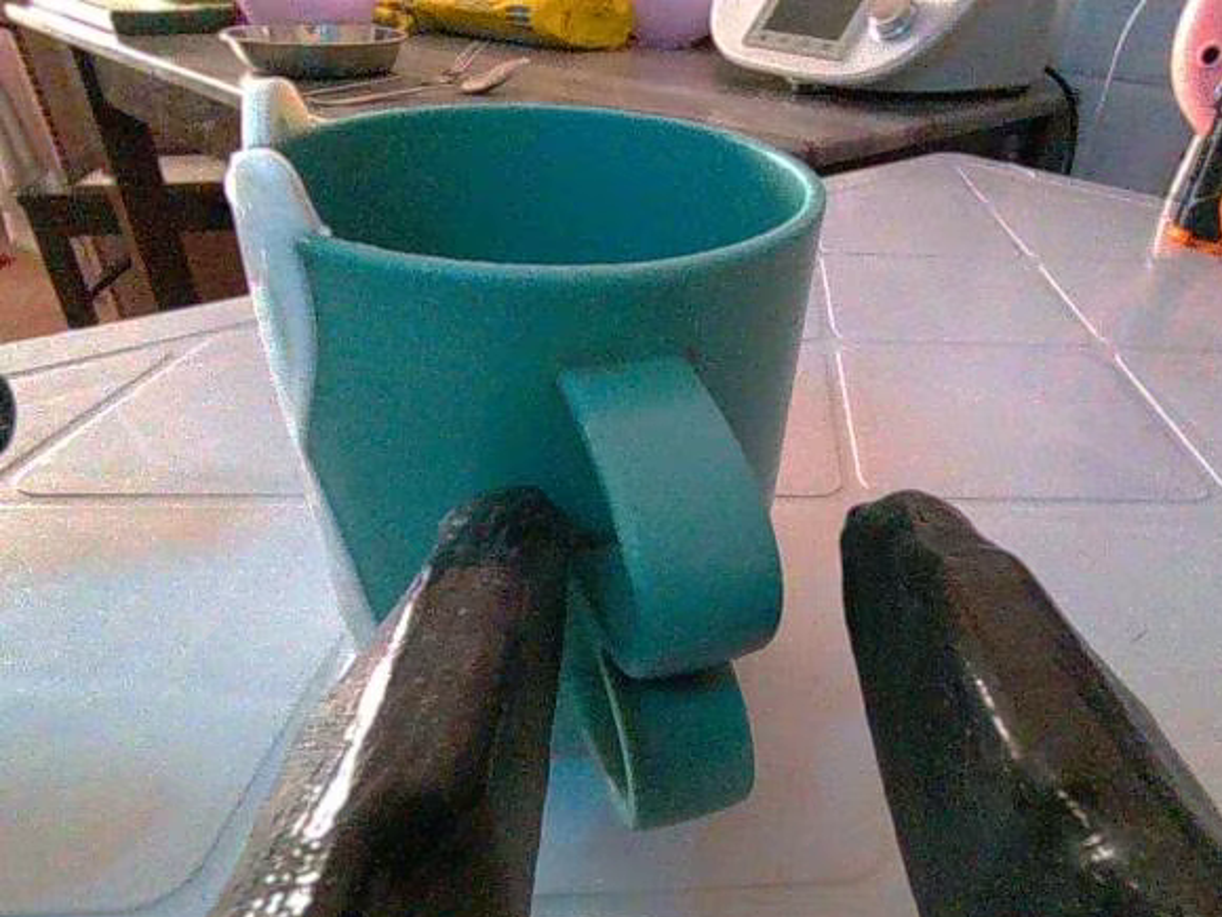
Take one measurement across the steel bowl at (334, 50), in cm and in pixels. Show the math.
True span ≈ 13.7 cm
Opposite edges: (234, 50), (397, 50)
Span in the image = 397 - 234 = 163 px
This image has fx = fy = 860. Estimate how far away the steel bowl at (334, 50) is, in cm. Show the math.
Distance = focal length * true span / span in the image = 860 * 13.7 / 163 = 72.3 cm
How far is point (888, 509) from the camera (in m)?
0.10
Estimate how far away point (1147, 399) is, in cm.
28.9
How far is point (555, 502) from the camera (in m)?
0.10
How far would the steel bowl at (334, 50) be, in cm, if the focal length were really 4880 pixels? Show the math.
Distance = focal length * true span / span in the image = 4880 * 13.7 / 163 = 410.2 cm
